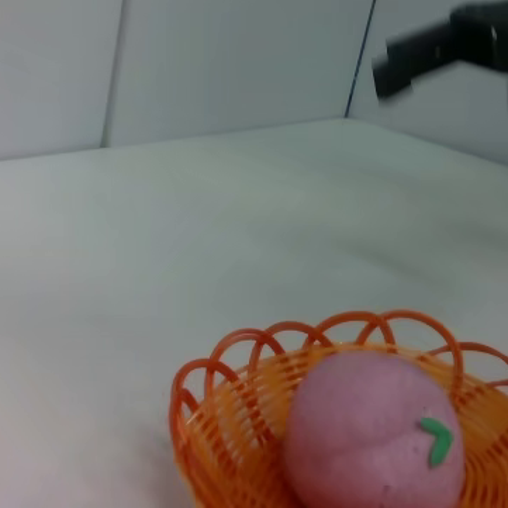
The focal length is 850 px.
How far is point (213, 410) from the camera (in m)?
0.306
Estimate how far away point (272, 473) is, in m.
0.311
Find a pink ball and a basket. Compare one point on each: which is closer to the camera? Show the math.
Pink ball: pixel (358, 445), depth ≈ 27.6 cm
Basket: pixel (227, 431), depth ≈ 30.7 cm
Depths: 27.6 < 30.7
Closer to the camera: pink ball
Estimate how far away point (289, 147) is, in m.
0.786
